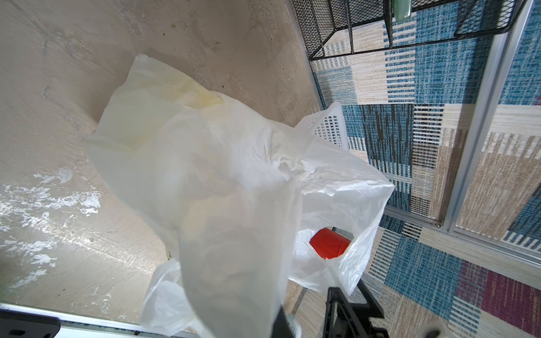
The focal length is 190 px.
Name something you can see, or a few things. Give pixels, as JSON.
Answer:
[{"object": "bag", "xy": [219, 175]}]

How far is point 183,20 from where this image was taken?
0.32m

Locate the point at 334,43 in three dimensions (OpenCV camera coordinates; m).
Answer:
(0.198, -0.309, 0.515)

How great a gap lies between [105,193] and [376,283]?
972 mm

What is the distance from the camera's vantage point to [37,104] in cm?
23.4

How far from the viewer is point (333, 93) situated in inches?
25.11

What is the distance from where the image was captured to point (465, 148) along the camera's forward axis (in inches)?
18.87

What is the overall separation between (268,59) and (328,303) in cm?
48.4

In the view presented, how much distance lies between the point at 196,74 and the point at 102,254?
1.085ft

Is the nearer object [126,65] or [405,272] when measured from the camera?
[126,65]

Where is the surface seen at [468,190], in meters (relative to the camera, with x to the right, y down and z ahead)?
(0.655, 0.077, 0.597)

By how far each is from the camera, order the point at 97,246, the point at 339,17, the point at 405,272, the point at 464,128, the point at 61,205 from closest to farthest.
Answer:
the point at 61,205, the point at 97,246, the point at 339,17, the point at 464,128, the point at 405,272

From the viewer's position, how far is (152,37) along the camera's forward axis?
0.983 ft

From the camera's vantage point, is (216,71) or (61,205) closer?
(61,205)

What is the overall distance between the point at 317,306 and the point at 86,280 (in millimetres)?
868

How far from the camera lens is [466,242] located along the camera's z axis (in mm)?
725

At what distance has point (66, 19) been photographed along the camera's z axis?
23.7 centimetres

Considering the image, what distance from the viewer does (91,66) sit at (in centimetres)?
25.9
